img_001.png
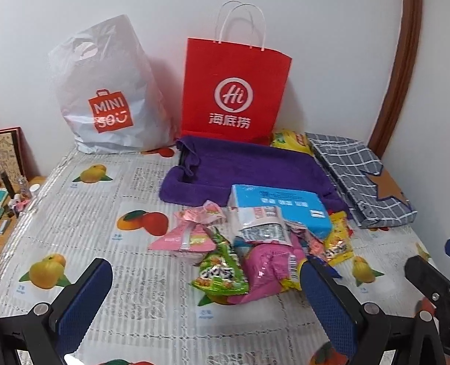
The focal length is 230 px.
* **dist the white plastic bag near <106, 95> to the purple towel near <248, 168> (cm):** 35.3
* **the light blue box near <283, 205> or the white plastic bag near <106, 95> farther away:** white plastic bag
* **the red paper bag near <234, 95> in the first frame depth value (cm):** 49.0
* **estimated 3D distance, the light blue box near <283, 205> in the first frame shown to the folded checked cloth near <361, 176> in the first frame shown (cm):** 38.3
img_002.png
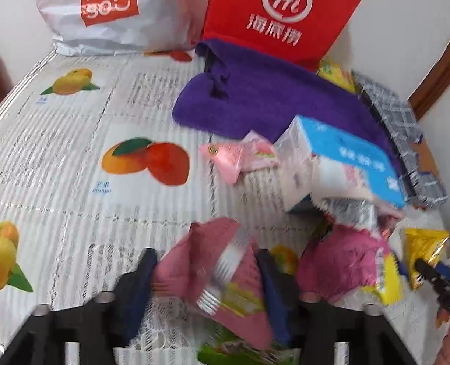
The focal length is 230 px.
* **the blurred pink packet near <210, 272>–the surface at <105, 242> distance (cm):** 9.8
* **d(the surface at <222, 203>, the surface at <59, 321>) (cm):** 16.1
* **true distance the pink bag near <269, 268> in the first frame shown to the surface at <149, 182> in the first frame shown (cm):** 28.5
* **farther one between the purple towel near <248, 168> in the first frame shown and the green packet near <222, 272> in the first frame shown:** purple towel
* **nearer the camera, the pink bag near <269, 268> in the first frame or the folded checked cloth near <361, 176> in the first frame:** pink bag
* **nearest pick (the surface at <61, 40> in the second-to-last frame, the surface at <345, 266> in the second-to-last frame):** surface at <345, 266> in the second-to-last frame
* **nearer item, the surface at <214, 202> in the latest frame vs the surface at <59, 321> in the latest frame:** surface at <59, 321> in the latest frame
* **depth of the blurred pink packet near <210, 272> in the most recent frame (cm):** 9.8
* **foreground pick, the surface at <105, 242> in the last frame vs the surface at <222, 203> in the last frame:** surface at <105, 242> in the last frame
